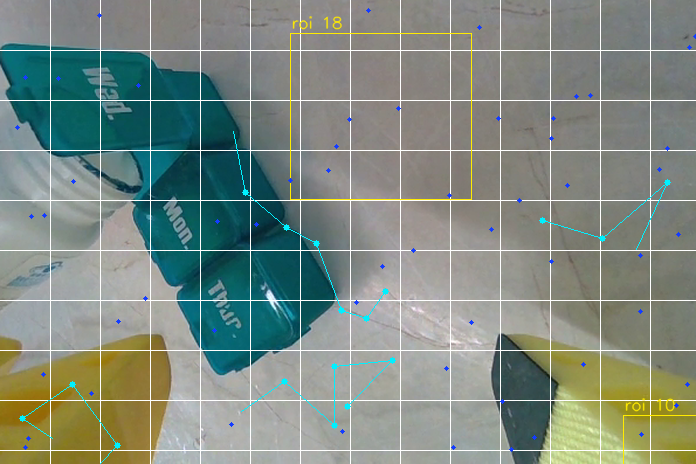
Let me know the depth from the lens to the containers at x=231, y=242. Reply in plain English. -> The image puts the containers at x=231, y=242 at a depth of 12 centimeters.
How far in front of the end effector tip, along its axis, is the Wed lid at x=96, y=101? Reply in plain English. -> Only counting the approach direction, the Wed lid at x=96, y=101 is forward of the fingertip plane by 4 centimeters.
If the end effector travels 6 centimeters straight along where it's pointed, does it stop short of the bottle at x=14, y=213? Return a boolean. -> false
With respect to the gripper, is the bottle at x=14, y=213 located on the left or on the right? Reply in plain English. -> With respect to the fingers, the bottle at x=14, y=213 is located on the left.
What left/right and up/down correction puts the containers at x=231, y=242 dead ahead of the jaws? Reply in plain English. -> Before approaching the containers at x=231, y=242, the arm must first move 3 centimeters left and 0 centimeters up.
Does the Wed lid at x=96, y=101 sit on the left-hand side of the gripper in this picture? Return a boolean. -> true
